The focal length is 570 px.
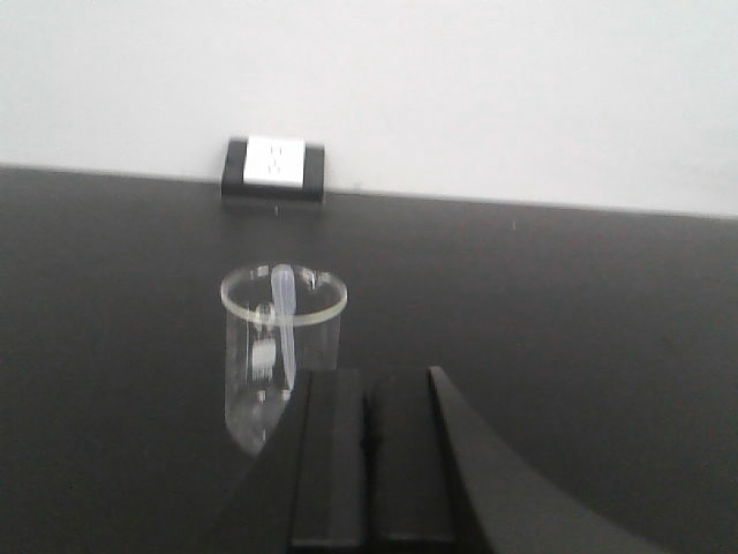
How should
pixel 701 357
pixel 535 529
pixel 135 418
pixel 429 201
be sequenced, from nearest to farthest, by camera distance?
1. pixel 535 529
2. pixel 135 418
3. pixel 701 357
4. pixel 429 201

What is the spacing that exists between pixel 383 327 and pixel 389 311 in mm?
35

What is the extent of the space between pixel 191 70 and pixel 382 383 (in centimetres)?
82.3

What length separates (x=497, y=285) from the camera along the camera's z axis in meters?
0.62

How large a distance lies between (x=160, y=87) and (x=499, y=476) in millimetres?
870

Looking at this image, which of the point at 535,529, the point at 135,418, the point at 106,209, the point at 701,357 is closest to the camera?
the point at 535,529

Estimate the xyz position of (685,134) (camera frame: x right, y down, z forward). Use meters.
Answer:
(0.514, -0.201, 0.931)

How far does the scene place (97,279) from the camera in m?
0.55

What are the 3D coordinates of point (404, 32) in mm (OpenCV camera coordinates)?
(52, -329, 834)

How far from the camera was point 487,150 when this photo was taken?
2.998 ft

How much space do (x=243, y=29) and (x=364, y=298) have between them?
47.7 centimetres

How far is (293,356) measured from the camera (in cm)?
32.8

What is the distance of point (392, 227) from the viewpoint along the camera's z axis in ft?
2.53

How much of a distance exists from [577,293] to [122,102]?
2.237 ft

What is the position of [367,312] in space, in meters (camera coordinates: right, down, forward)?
(-0.001, 0.051, 0.536)

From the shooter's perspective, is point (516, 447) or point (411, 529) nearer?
point (411, 529)

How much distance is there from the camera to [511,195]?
3.109ft

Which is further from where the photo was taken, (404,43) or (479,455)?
(404,43)

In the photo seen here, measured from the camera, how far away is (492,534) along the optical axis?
65mm

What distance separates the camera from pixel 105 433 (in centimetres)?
35.4

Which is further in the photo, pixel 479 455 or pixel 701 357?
pixel 701 357

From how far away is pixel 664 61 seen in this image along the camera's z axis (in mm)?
881
